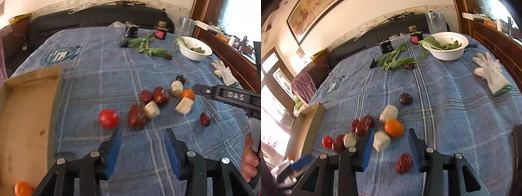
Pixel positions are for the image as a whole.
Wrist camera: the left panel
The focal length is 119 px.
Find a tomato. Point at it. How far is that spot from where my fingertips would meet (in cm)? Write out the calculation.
Where the fingertips would meet: at (143, 131), depth ~ 13.1 cm
Tomato: at (108, 118), depth ~ 16.6 cm
Forward = object depth - fingertip depth = 16.6 - 13.1 = 3.5 cm
Right of the fingertips ~ -5.0 cm
Down from the fingertips ~ -0.9 cm
Total distance = sqrt(forward**2 + right**2 + down**2) = sqrt(3.5**2 + (-5.0)**2 + (-0.9)**2) = 6.2 cm
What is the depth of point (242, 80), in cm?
55.6
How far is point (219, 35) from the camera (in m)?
0.706
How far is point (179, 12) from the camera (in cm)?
122.3
